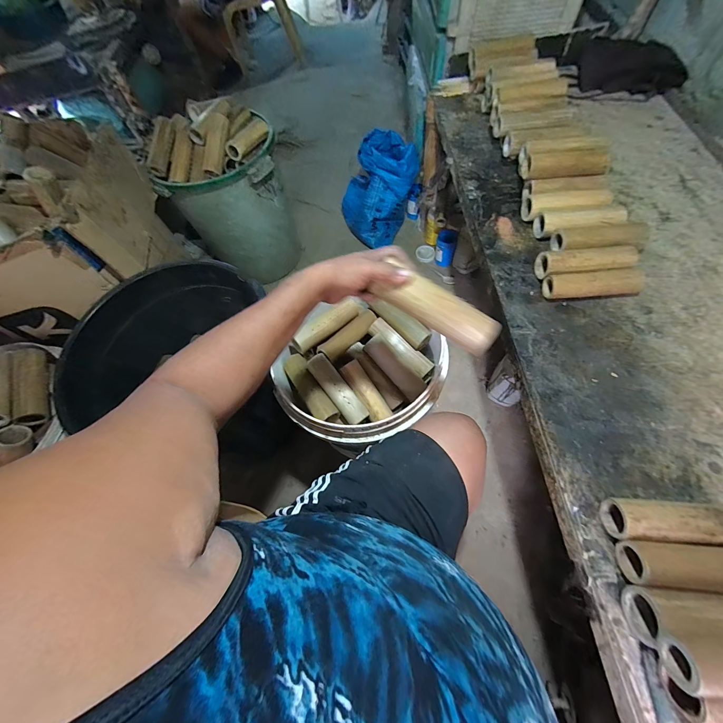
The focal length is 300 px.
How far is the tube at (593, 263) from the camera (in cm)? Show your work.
Edges: (534, 267), (638, 252)
True size ~ 22.5 cm
Size in pixels = sqrt((638 - 534)**2 + (267 - 252)**2) = 105 px
Distance = focal length * true size / size in pixels = 300 * 22.5 / 105 = 64.3 cm
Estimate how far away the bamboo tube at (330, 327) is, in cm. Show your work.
Edges: (291, 348), (360, 301)
True size ~ 20.3 cm
Size in pixels = sqrt((360 - 291)**2 + (348 - 301)**2) = 83 px
Distance = focal length * true size / size in pixels = 300 * 20.3 / 83 = 73.4 cm
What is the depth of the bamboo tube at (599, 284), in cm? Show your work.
Edges: (541, 288), (645, 281)
True size ~ 21.4 cm
Size in pixels = sqrt((645 - 541)**2 + (288 - 281)**2) = 104 px
Distance = focal length * true size / size in pixels = 300 * 21.4 / 104 = 61.7 cm
